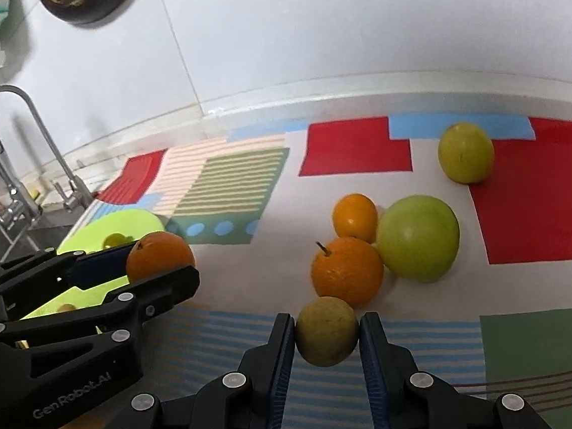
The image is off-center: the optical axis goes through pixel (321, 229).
> What translation vector, in inches, points from the camera to the green apple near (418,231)? Axes: x right, y down, z forward.
[1.9, -0.1, 6.1]
